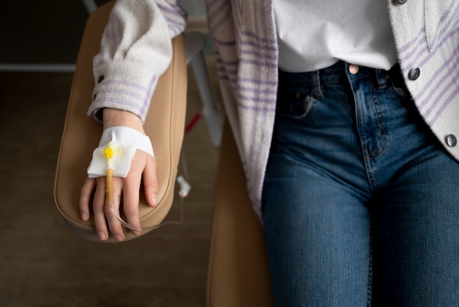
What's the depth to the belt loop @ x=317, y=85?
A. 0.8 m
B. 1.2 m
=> B
